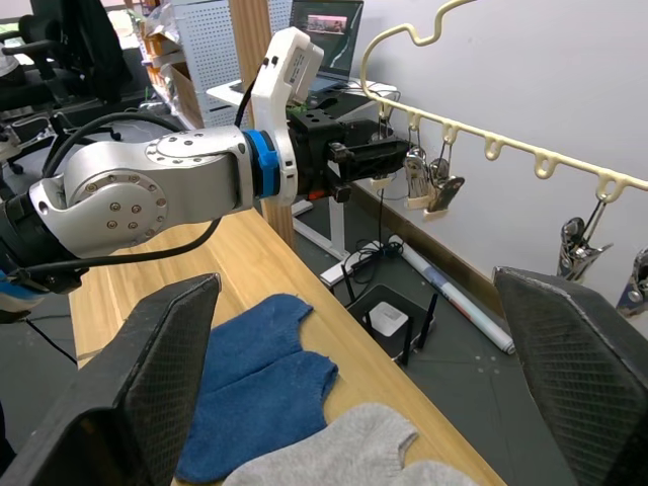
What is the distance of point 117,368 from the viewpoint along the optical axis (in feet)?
0.207

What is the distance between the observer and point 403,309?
117.4cm

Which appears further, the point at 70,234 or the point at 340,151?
the point at 340,151

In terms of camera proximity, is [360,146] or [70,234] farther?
[360,146]

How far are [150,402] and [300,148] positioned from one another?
23.8 cm

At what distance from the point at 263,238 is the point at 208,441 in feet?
1.052

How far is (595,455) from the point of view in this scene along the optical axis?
0.068m

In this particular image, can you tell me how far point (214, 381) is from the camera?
1.307 feet

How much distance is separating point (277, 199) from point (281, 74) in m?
0.087

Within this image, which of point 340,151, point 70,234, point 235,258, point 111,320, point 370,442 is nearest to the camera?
point 70,234

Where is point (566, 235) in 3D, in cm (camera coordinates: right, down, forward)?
(13.2, -0.1, 21.8)

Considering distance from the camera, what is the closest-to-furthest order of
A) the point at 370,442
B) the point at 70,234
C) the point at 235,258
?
the point at 70,234, the point at 370,442, the point at 235,258

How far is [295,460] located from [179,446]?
11.45 inches

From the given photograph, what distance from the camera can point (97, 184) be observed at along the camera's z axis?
226 millimetres

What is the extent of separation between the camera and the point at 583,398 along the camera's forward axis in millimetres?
71

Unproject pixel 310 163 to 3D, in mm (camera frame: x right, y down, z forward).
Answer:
(-12, -54, 288)

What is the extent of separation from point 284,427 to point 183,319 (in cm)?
31.6

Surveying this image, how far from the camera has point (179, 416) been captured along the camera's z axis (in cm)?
7.6

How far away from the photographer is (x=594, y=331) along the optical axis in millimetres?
68

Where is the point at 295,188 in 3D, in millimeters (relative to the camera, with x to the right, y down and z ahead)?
(-23, -35, 285)

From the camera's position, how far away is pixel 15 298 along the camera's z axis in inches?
9.31

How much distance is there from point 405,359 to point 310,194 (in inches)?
34.50

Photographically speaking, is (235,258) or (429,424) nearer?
(429,424)
